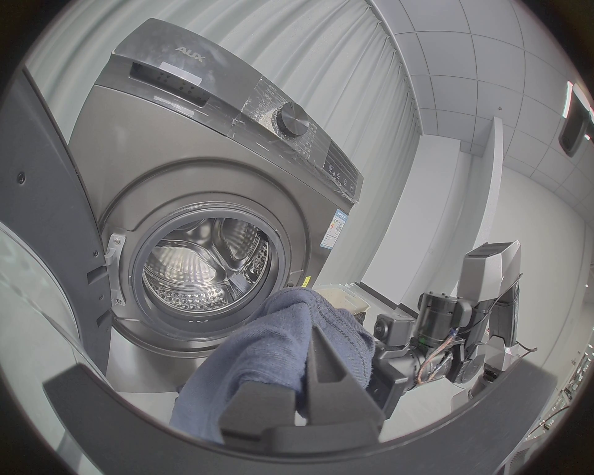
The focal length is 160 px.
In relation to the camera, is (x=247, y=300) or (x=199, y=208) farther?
(x=247, y=300)

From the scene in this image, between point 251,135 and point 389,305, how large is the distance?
2634 mm

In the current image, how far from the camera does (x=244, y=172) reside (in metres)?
0.240

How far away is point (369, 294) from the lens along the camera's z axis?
227.5cm

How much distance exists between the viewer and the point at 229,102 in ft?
0.548

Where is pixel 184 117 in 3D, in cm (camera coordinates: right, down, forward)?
(-14.6, -15.5, 15.1)

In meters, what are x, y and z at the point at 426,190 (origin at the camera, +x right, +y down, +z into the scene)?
(1.982, -0.714, 1.979)

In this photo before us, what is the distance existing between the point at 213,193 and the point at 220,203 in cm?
1.8

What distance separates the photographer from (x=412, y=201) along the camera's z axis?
6.888 ft

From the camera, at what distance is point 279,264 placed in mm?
371

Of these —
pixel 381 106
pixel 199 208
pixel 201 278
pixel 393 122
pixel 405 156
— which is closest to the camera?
pixel 199 208

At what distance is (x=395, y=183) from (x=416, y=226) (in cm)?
72.1

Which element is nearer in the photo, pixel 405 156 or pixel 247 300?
pixel 247 300

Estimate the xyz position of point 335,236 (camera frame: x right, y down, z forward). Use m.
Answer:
(0.114, -0.001, 0.463)

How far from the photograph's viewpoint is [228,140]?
0.199 m

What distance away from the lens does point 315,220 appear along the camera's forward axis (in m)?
0.379

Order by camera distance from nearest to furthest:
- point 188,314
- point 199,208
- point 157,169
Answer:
point 157,169
point 199,208
point 188,314

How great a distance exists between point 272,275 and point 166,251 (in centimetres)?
38.4

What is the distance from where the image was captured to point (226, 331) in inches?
13.70

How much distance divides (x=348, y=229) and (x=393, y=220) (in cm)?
120.6

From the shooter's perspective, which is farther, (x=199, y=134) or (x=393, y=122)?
(x=393, y=122)

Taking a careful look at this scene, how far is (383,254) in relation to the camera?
2.277 m

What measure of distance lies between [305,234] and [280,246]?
72mm
